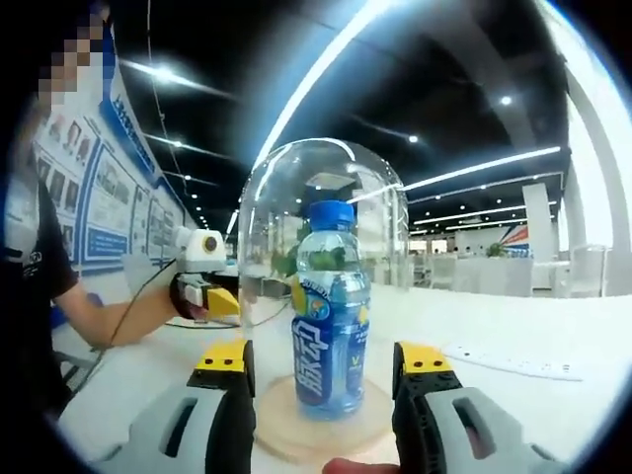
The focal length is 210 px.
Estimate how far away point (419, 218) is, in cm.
534.1
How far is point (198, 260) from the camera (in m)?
0.261
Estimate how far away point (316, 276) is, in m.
0.156
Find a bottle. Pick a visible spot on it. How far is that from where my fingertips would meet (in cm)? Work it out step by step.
Where the fingertips would meet: pixel (341, 328), depth ≈ 12.8 cm
Bottle: pixel (330, 285), depth ≈ 15.2 cm
Forward = object depth − fingertip depth = 15.2 − 12.8 = 2.4 cm
Right of the fingertips ≈ -0.7 cm
Down from the fingertips ≈ -2.4 cm
Total distance = √(forward² + right² + down²) = √(2.4² + (-0.7)² + (-2.4)²) = 3.5 cm
